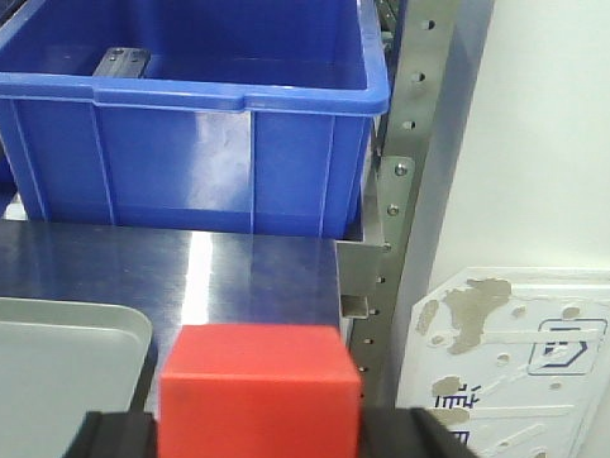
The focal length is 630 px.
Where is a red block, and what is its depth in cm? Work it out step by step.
Location: (258, 408)
Edges: (158, 437), (355, 444)
Size in pixels = sqrt((355 - 158)^2 + (444 - 437)^2) = 197 px
Real size: about 3.2 cm
Depth = focal length * real size / size in pixels = 630 * 3.2 / 197 = 10.2 cm
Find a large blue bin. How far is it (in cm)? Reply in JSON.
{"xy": [238, 136], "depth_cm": 52.3}
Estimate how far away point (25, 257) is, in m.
0.53
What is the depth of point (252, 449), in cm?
10.4
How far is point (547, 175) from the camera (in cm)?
75.3
